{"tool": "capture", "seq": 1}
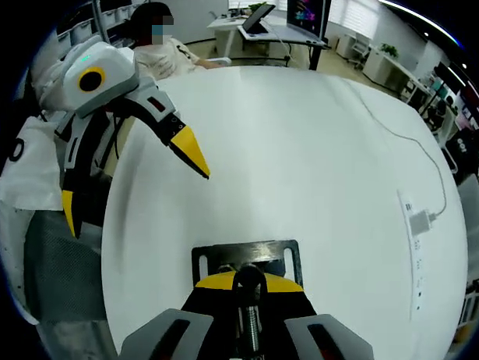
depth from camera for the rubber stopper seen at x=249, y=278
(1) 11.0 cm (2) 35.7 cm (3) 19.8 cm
1
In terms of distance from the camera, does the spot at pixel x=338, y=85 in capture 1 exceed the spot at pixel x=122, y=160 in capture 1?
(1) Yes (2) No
1
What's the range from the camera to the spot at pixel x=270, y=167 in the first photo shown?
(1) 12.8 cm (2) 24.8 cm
2
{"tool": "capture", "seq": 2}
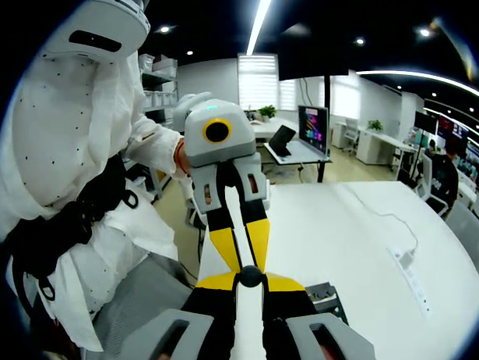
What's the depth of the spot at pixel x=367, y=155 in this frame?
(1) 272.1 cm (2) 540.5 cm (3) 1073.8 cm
1
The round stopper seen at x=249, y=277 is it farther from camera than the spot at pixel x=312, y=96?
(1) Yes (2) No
2
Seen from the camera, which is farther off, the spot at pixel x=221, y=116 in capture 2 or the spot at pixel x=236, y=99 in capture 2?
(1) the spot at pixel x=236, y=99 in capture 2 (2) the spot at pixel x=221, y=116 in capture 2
1
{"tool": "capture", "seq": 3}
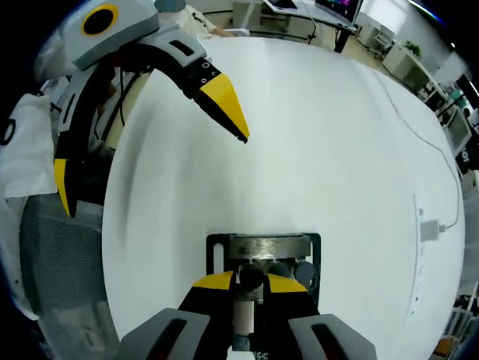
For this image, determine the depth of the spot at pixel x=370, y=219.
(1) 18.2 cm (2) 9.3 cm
1
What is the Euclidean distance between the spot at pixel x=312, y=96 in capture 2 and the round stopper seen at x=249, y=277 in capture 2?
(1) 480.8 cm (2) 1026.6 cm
1
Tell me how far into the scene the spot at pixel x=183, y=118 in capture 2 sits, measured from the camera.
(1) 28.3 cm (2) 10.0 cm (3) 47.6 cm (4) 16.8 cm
4
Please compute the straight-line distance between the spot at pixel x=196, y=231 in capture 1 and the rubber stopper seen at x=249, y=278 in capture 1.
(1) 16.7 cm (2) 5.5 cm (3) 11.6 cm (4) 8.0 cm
3
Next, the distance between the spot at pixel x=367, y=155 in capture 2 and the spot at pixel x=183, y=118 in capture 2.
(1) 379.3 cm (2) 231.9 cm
1
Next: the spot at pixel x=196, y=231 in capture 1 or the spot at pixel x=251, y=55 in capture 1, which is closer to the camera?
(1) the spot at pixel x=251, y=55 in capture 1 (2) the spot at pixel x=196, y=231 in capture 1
2
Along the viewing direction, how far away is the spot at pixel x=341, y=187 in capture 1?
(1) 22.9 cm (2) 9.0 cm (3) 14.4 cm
1
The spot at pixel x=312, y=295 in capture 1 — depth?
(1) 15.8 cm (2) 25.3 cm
1
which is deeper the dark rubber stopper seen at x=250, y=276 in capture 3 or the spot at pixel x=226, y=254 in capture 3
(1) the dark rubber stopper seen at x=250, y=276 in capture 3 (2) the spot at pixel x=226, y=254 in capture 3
2
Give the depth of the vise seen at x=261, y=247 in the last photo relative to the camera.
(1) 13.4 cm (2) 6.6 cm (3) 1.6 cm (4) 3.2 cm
1
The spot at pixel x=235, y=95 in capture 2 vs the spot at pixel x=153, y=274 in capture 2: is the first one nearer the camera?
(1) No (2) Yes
1
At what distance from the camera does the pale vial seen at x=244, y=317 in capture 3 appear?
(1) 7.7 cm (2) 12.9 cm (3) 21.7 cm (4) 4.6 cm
2
